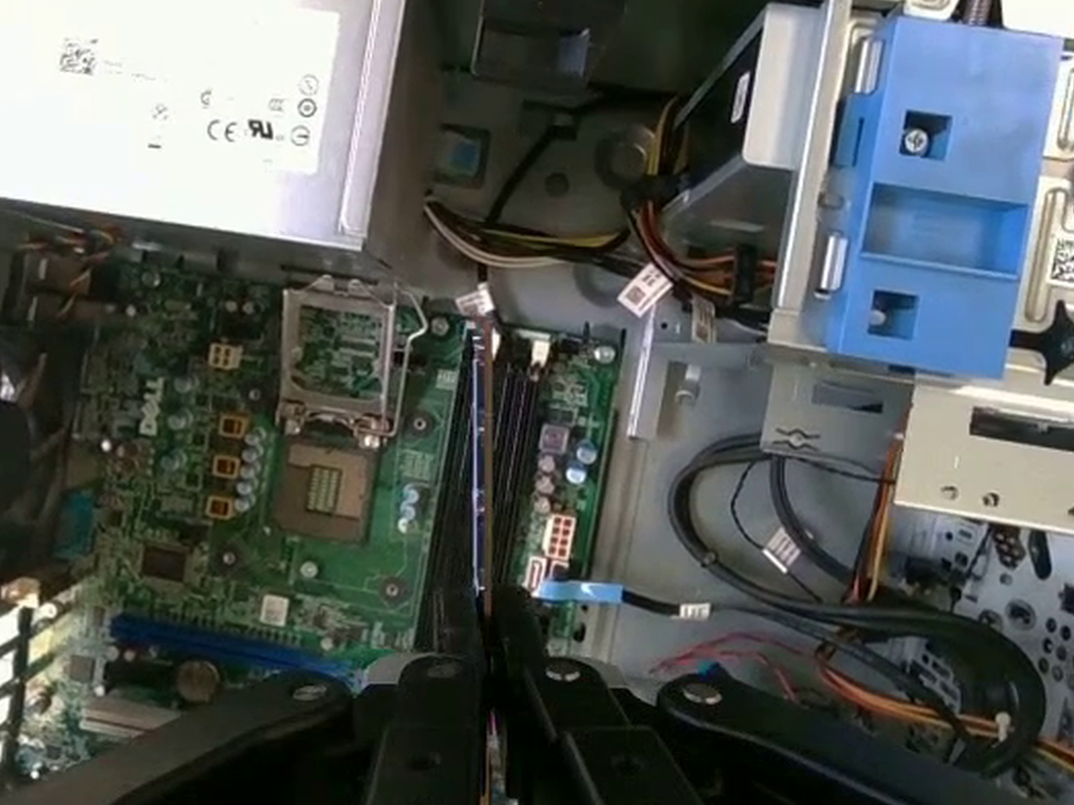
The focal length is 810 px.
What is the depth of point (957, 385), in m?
0.199
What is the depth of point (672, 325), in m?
0.351
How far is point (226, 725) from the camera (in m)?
0.097
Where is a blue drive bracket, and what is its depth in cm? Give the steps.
Location: (941, 146)
Edges: (901, 365), (962, 25)
Apparent size = sqrt((962 - 901)^2 + (365 - 25)^2) = 345 px
Real size ≈ 8.1 cm
Depth = focal length * real size / apparent size = 810 * 8.1 / 345 = 19.0 cm
